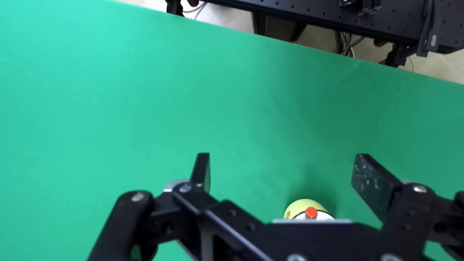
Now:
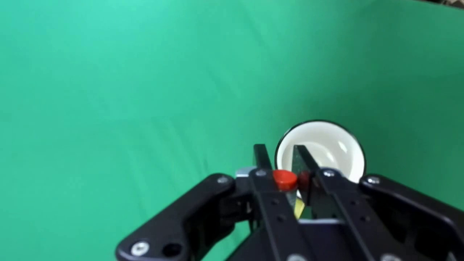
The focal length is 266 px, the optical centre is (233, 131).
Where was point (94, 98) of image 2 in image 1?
[129, 176]
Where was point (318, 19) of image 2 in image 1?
[305, 93]
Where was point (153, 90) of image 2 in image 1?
[178, 166]
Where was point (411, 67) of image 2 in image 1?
[379, 133]
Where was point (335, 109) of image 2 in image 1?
[322, 172]
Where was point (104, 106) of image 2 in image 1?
[140, 182]
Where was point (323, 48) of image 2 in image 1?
[311, 121]
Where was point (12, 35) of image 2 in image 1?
[35, 123]
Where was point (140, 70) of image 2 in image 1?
[162, 149]
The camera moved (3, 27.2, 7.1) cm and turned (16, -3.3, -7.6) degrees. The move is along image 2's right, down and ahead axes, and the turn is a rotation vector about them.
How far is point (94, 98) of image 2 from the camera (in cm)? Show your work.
Match in image 1: (129, 176)
Lens distortion: small
Corrected for the turn = (129, 176) rotated by (-16, 3.3, 7.6) degrees = (128, 241)
Shift in y = 241 − 98 = 143 px
Pixels from centre = 241 − 131 = 110 px
Depth = (focal length × move down − pixels from centre × move ahead) ÷ shift = (266 × 27.2 − 110 × 7.1) ÷ 143 = (7235.2 − 781) ÷ 143 = 6454.2 ÷ 143 = 45.1 cm
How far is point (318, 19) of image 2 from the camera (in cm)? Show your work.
Match in image 1: (305, 93)
Lens distortion: small
Corrected for the turn = (305, 93) rotated by (-16, 3.3, 7.6) degrees = (322, 179)
Shift in y = 179 − 19 = 160 px
Pixels from centre = 179 − 131 = 48 px
Depth = (focal length × move down − pixels from centre × move ahead) ÷ shift = (266 × 27.2 − 48 × 7.1) ÷ 160 = (7235.2 − 340.8) ÷ 160 = 6894.4 ÷ 160 = 43.1 cm
